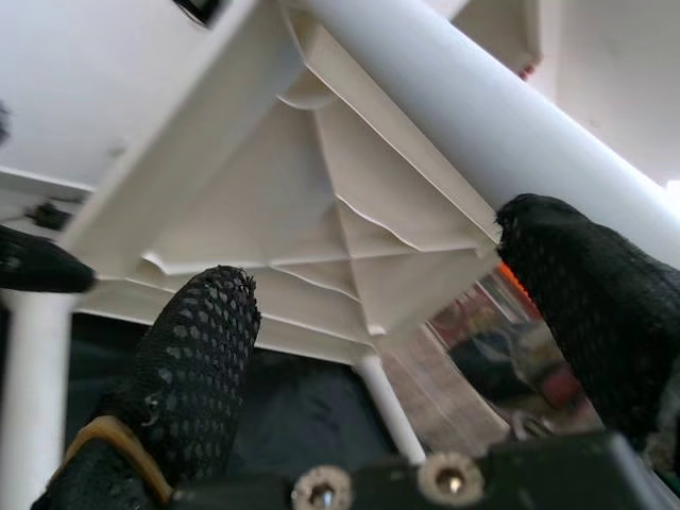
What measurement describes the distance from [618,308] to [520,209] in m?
0.037

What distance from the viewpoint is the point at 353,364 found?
637 millimetres

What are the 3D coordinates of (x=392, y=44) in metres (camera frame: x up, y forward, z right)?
(0.091, 0.190, 0.023)

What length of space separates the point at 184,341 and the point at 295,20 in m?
0.257

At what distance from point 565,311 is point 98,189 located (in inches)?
12.86

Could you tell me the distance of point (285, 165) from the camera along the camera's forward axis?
353 mm

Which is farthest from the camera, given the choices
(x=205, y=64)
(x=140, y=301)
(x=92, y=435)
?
(x=140, y=301)

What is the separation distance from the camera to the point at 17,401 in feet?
0.885

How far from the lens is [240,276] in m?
0.098

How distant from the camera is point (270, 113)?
313 millimetres

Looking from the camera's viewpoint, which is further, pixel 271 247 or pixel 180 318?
pixel 271 247

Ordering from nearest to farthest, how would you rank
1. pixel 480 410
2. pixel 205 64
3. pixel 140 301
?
pixel 205 64, pixel 140 301, pixel 480 410

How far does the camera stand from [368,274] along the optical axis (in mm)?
497

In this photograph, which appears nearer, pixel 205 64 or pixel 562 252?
pixel 562 252

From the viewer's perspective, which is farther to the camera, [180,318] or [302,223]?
[302,223]

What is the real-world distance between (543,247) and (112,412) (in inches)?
3.10

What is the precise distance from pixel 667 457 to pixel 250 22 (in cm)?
27.4

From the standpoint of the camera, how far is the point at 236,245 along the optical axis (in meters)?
0.390

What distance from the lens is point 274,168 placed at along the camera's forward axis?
351 millimetres

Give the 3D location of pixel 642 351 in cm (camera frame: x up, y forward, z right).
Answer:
(-1.5, 6.0, 4.3)

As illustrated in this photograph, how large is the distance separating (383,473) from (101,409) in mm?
41

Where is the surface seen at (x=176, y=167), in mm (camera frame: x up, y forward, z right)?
(59, 309, -119)

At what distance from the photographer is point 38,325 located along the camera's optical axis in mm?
301
